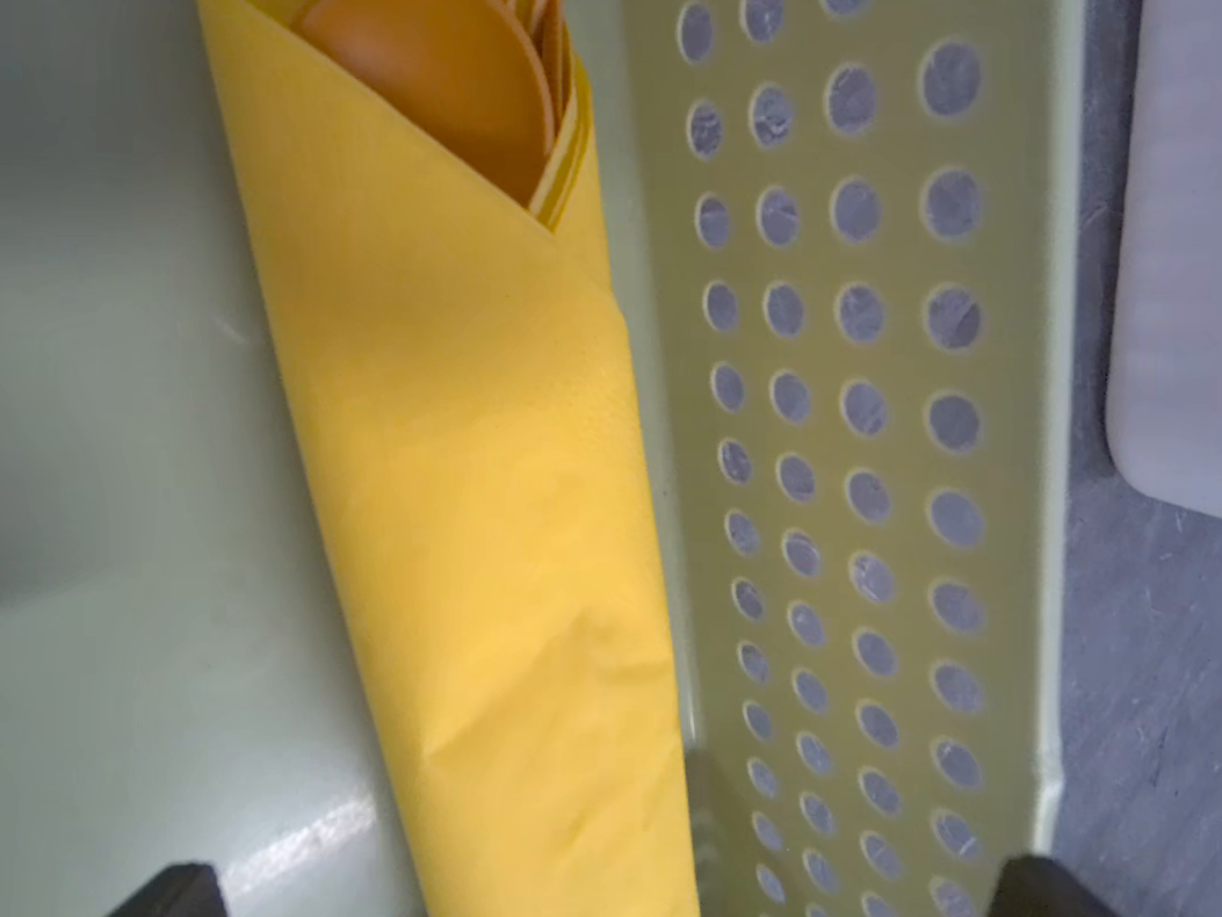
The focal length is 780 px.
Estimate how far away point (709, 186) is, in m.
0.131
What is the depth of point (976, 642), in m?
0.118
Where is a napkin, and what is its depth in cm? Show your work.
Pixel: (443, 311)
Endpoints: (309, 483), (636, 407)
Span in pixels = sqrt((636 - 309)^2 + (483 - 407)^2) = 336 px
True span: about 5.1 cm
Depth = focal length * true span / span in pixels = 780 * 5.1 / 336 = 11.8 cm
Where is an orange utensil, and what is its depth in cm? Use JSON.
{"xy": [405, 21], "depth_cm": 10.5}
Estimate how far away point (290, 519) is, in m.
0.132
